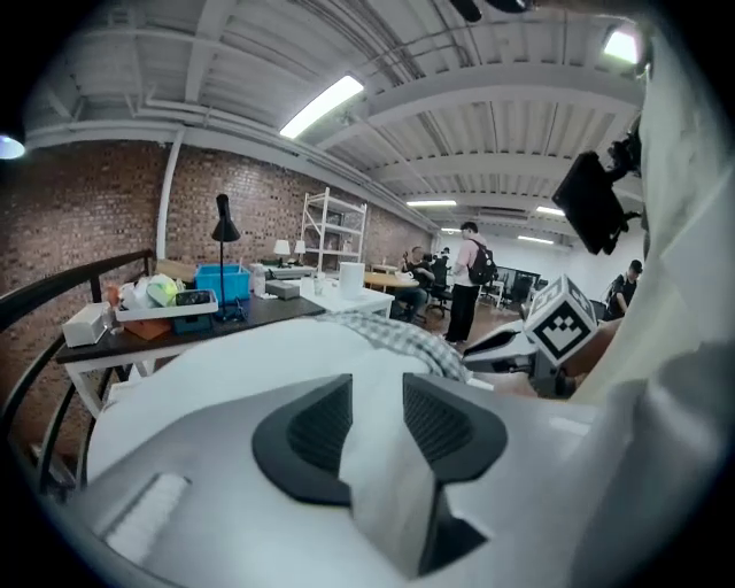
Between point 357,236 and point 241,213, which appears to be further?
point 357,236

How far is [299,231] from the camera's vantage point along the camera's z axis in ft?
9.520

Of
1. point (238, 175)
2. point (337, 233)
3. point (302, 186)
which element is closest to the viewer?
point (238, 175)

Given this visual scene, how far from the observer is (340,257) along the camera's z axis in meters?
3.755

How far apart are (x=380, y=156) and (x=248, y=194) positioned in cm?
247.9

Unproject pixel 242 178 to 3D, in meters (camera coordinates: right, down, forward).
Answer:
(-1.922, -1.650, 1.953)

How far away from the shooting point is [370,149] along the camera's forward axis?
8.835 feet

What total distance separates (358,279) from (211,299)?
2.627ft

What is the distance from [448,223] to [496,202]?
85.71 inches

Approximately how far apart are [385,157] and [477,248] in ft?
8.497

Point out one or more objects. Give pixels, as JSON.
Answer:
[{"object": "pillow", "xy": [230, 368]}]

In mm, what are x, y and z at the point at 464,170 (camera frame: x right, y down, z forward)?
(1575, -2066, 2453)

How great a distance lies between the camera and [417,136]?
2.152 m

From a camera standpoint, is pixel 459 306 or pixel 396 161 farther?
pixel 396 161

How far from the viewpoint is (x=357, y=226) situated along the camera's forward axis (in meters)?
3.962

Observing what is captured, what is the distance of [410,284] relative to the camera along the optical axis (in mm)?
2150

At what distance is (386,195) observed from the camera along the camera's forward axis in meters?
3.989

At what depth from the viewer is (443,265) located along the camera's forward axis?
3538mm
